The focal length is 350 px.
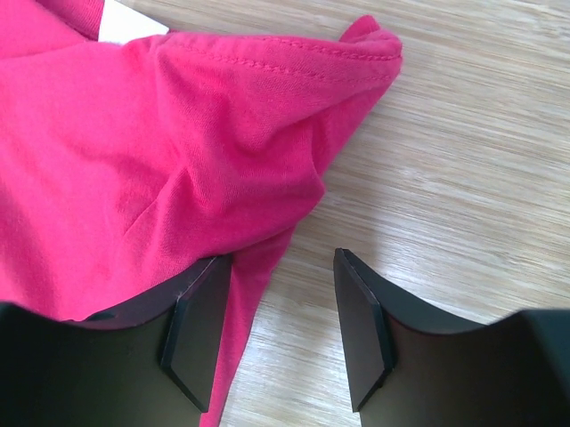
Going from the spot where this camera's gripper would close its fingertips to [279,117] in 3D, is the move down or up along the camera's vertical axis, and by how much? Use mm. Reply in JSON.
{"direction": "up", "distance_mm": 54}

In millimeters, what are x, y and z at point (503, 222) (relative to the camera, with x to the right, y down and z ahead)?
(90, 4, 144)

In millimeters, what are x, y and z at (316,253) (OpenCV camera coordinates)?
(13, 18, 154)

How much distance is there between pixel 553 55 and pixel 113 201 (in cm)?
18.7

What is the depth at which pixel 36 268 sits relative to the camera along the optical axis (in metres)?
0.162

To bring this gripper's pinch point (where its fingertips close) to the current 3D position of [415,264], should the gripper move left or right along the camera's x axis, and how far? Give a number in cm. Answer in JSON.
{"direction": "right", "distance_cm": 5.8}

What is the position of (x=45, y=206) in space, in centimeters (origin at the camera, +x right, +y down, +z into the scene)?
(-11.0, -0.3, 15.8)

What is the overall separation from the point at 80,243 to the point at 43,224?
0.81 inches

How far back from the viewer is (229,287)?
5.71 inches

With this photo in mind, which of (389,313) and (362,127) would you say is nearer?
(389,313)

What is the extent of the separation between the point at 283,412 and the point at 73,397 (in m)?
0.141

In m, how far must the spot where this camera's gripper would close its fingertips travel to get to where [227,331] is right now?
0.042

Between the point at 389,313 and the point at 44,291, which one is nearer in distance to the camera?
the point at 389,313

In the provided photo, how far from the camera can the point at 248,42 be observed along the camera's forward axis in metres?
0.130

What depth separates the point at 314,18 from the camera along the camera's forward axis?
141 millimetres

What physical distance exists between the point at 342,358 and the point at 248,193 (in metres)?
0.087

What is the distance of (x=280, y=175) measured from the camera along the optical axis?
0.138 metres

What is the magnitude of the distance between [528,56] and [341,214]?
0.314ft

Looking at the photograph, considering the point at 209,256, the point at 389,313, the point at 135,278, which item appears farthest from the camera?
the point at 135,278

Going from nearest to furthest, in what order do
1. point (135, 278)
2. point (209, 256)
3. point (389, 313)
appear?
point (389, 313), point (209, 256), point (135, 278)

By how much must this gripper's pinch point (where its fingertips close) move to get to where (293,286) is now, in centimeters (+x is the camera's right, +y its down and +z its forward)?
(0.6, 1.5, 0.8)

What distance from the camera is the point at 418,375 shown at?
0.058 meters

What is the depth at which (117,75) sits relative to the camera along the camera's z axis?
143 millimetres

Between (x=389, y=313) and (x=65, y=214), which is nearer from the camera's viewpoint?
(x=389, y=313)

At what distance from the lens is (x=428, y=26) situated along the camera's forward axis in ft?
0.450

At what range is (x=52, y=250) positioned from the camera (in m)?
0.161

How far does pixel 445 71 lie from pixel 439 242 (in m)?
0.070
